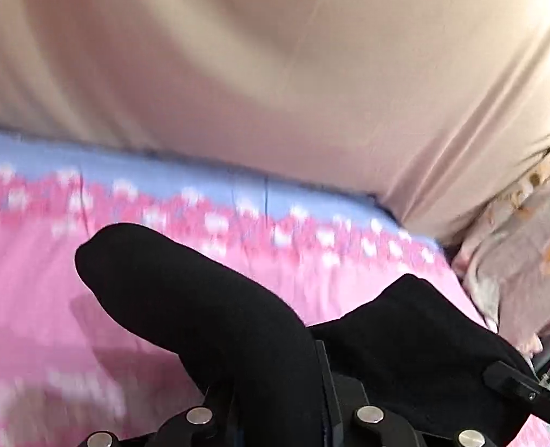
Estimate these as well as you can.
Which of point (348, 407) and point (503, 271) is at the front, depth-wise? Point (348, 407)
Which of point (64, 400) and point (159, 402) is at the front, depth-wise? Point (64, 400)
Which of point (133, 353) and point (171, 13) is at the front, depth-wise? Point (133, 353)
What depth does the camera see point (265, 165) at? A rough figure will do. 56 centimetres
What distance is there between point (265, 165) and point (503, 271)? A rough figure will do. 58 centimetres
If I drew a straight line from point (159, 402) to point (348, 407), how long would it be? A rough figure will do. 21 centimetres
